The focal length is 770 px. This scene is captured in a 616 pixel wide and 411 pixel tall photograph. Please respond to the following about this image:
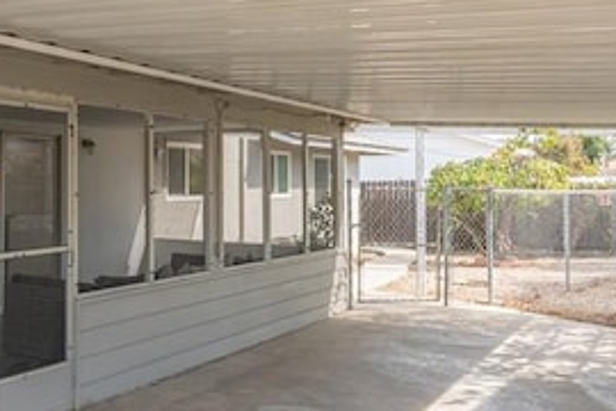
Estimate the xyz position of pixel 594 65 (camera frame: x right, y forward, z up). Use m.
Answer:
(1.85, 5.55, 0.94)

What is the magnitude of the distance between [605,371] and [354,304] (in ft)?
12.5

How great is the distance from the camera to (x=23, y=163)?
4962 millimetres

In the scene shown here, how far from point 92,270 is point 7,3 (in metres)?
2.76

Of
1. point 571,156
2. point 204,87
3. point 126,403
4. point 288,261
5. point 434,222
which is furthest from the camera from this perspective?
point 571,156

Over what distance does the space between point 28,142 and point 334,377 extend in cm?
325

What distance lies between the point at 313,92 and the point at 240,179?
1.10m

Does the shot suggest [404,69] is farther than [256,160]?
No

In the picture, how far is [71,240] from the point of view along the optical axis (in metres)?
5.26

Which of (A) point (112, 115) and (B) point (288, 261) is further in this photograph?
(B) point (288, 261)

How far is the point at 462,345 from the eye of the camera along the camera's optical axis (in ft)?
27.4

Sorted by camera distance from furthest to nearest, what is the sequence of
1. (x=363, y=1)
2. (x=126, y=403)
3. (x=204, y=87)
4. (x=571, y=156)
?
(x=571, y=156), (x=204, y=87), (x=126, y=403), (x=363, y=1)

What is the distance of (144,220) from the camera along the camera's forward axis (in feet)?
20.7

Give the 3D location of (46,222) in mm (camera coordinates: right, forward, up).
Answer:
(-1814, 5147, -124)

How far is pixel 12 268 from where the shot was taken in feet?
15.8

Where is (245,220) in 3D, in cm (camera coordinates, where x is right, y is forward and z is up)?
(-64, 770, -14)

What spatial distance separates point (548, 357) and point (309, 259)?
2611 millimetres

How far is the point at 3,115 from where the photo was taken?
476 centimetres

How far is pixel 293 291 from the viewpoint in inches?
341

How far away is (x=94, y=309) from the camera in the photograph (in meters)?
5.53

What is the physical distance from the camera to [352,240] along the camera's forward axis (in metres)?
10.7

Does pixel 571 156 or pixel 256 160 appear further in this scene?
pixel 571 156

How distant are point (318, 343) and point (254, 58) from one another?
3.76 metres
